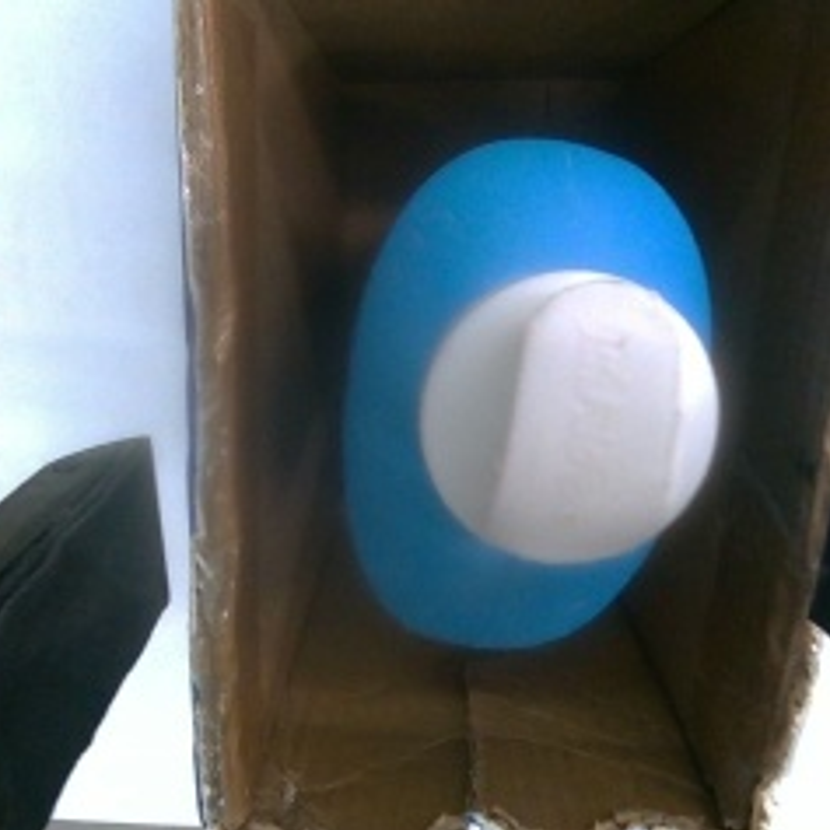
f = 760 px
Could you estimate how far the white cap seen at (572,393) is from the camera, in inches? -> 2.9 in
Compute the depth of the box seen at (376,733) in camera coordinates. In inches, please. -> 6.2 in
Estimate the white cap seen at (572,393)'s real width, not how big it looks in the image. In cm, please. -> 3.0 cm
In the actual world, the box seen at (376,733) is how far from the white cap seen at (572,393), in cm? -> 11.1 cm
